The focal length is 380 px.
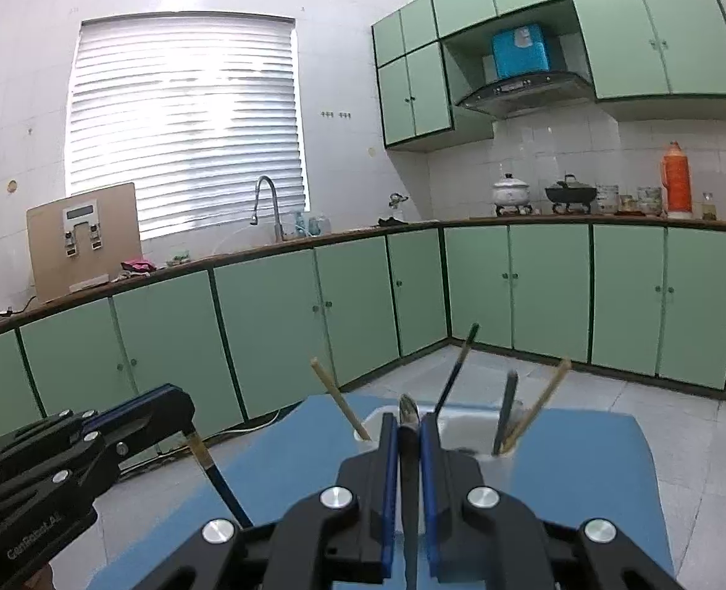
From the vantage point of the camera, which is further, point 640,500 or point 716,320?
point 716,320

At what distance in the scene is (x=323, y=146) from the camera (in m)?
2.30

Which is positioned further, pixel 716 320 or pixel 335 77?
pixel 335 77

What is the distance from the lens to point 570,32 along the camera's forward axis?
1.63 meters

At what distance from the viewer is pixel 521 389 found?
1.60 m

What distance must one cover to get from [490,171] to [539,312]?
3.700 feet

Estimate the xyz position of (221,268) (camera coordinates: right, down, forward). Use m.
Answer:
(-0.577, -0.116, 1.472)

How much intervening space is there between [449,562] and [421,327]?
7.041 feet

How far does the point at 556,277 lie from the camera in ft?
5.51

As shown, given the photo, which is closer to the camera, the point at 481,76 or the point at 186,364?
the point at 186,364

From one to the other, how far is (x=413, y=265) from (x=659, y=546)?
193.7 centimetres

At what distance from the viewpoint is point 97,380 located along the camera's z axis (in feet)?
3.87

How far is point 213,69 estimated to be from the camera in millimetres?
1807

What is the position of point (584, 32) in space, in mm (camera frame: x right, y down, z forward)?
(999, -1323, 1274)

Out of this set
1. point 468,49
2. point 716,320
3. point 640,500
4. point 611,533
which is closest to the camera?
point 611,533

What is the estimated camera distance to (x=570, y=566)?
0.177 feet

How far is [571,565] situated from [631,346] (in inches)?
70.78

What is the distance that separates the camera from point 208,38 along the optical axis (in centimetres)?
174.9

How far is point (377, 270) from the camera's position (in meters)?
1.95

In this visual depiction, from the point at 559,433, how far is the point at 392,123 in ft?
7.99

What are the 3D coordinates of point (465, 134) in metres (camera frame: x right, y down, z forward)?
(0.635, -1.061, 2.270)

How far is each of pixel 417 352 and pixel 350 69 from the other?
1981mm

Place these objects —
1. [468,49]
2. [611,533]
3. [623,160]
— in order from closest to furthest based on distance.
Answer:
[611,533], [623,160], [468,49]
